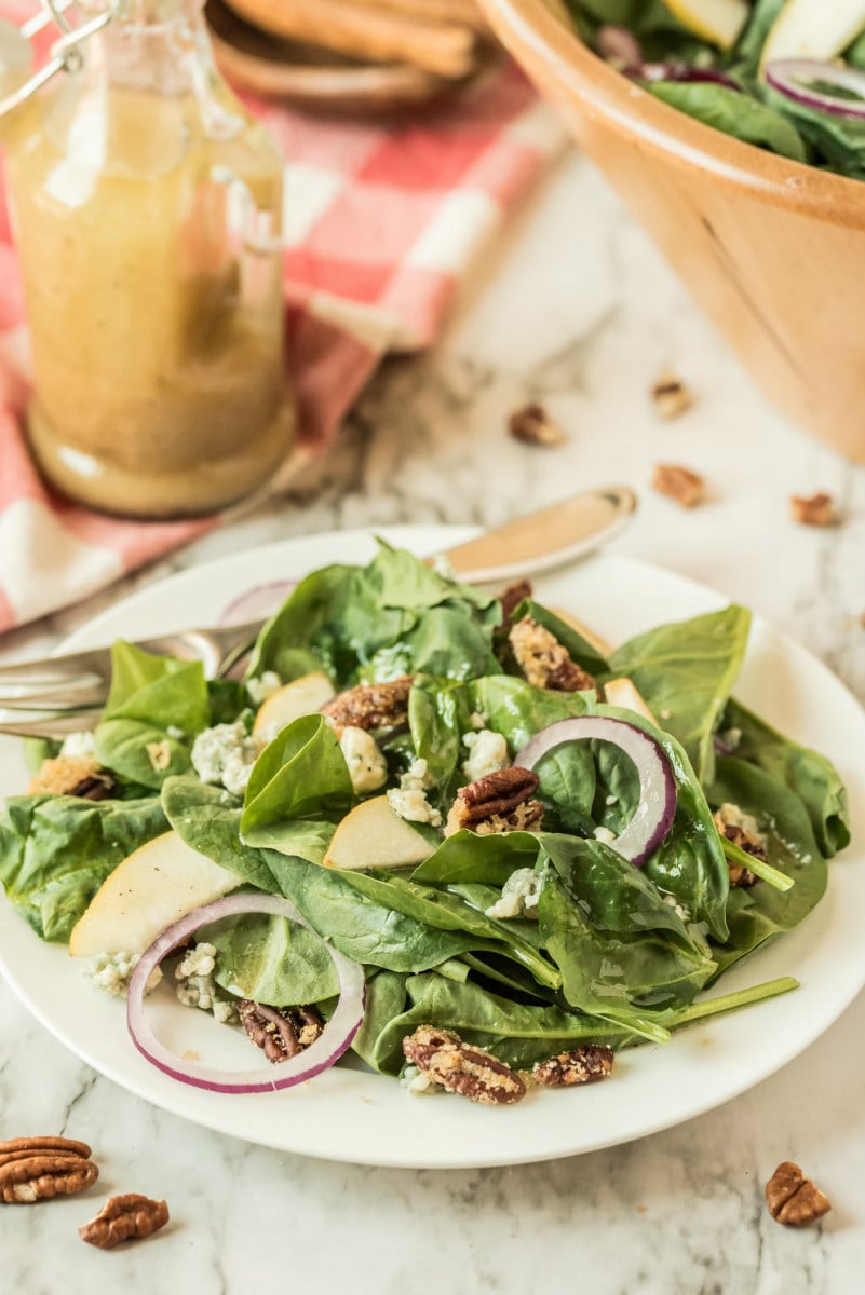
Input: 5 inches: is the red onion ring seen at x=245, y=1079 wider than that? (yes/no)
Output: no
Input: What's the depth to the red onion ring seen at x=245, y=1079 in inches?
Output: 20.8 inches
Input: Distance between the pear slice seen at x=148, y=896 and the red onion ring seen at x=245, y=1079 please
Measure in inches.
Output: 2.3 inches
